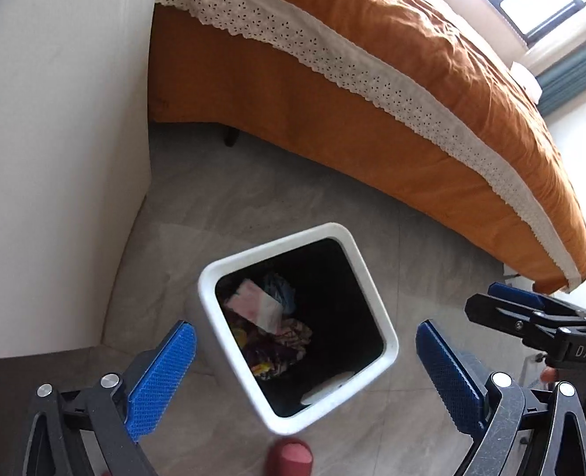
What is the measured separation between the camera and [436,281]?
2.670 ft

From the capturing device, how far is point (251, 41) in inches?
12.80

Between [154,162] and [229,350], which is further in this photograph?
[154,162]

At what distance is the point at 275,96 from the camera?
445 mm

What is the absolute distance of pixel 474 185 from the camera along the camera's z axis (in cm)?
52.4

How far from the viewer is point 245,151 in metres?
0.686

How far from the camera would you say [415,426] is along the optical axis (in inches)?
23.75

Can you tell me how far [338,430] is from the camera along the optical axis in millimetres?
528

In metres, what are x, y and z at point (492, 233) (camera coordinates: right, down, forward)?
(0.628, -0.022, 0.684)

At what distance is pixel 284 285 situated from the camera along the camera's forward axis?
1.620 feet

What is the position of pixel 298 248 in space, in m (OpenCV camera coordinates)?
(0.007, 0.013, 0.333)

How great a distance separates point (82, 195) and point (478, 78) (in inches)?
23.28

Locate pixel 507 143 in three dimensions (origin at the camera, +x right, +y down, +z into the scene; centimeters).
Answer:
(42.2, -19.4, 38.7)

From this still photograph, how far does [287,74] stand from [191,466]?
0.767m

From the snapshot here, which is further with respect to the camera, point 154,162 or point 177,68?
point 154,162

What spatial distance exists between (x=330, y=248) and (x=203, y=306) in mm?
188

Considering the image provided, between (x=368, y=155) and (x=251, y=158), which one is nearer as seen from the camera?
(x=368, y=155)

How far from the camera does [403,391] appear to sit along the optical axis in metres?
0.629

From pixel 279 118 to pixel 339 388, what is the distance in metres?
0.476

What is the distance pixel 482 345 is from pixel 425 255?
1.621 feet

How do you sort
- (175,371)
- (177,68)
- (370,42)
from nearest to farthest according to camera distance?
(175,371)
(370,42)
(177,68)

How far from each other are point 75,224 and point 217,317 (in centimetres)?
18.2

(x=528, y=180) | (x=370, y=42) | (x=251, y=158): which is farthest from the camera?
(x=251, y=158)
